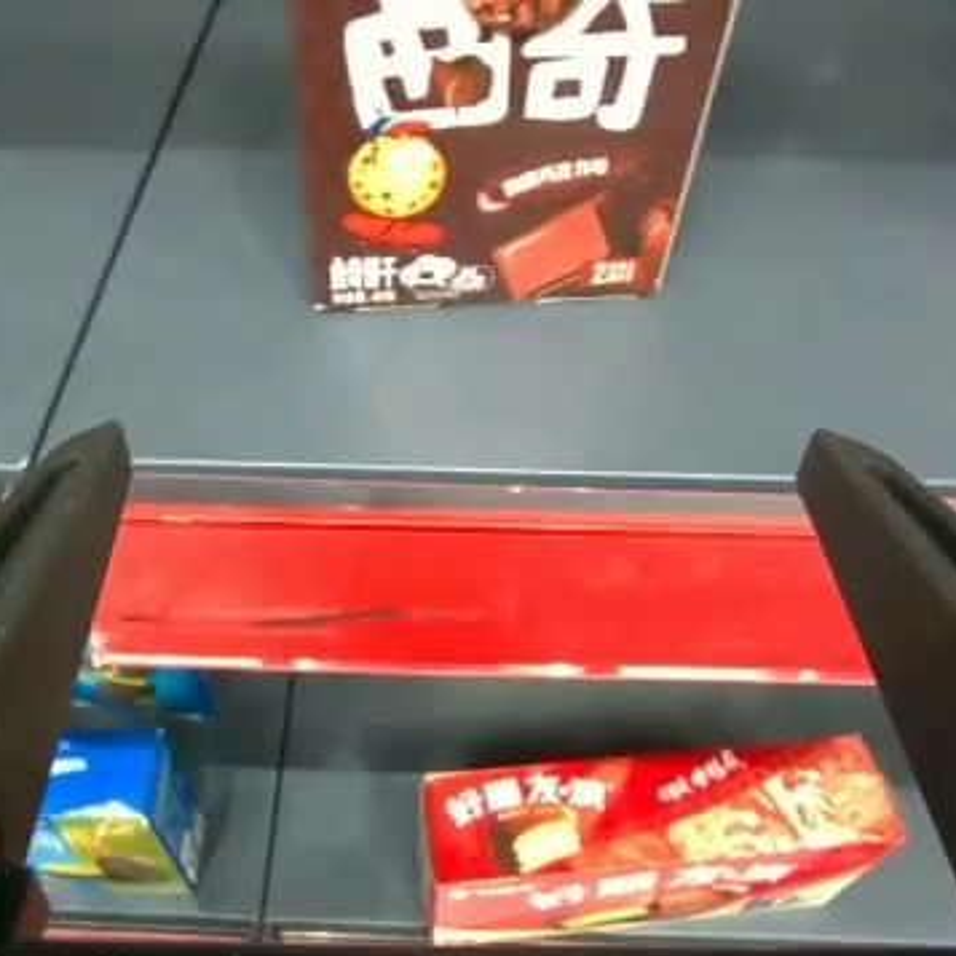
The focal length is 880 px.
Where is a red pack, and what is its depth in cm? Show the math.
Position in the image: (668, 844)
Edges: (428, 861), (900, 815)
Size in the image = √((900 − 428)² + (861 − 815)²) = 474 px
Real size ≈ 25.0 cm
Depth = focal length × real size / size in the image = 880 × 25.0 / 474 = 46.4 cm
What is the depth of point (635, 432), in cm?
21.5
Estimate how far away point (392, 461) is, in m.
0.206
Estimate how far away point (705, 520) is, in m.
0.205
